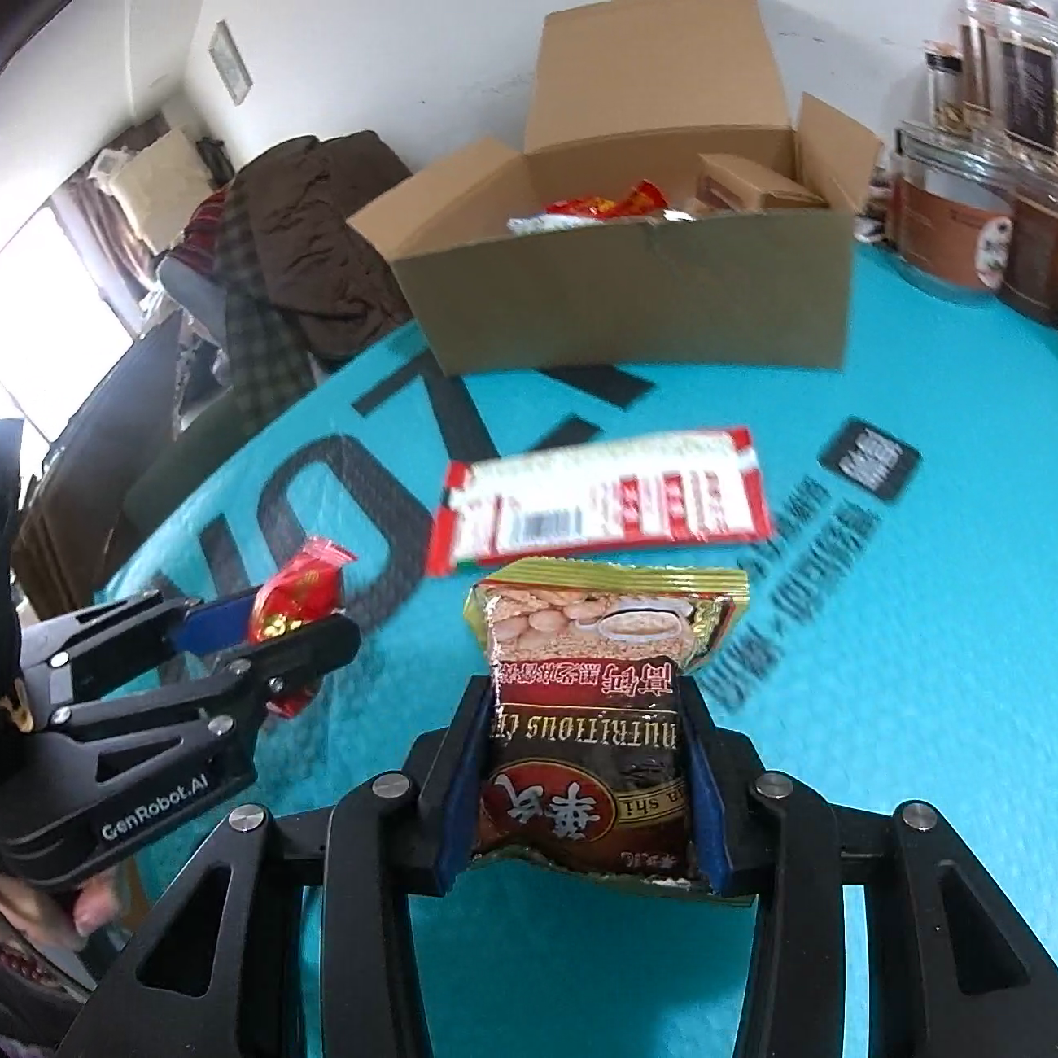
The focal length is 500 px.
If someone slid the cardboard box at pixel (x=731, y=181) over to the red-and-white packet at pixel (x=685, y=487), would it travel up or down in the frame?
Down
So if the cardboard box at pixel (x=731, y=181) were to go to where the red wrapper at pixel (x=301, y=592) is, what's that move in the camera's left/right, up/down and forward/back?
182 millimetres left, 236 millimetres down, 81 millimetres back
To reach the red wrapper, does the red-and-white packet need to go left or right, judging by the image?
Left
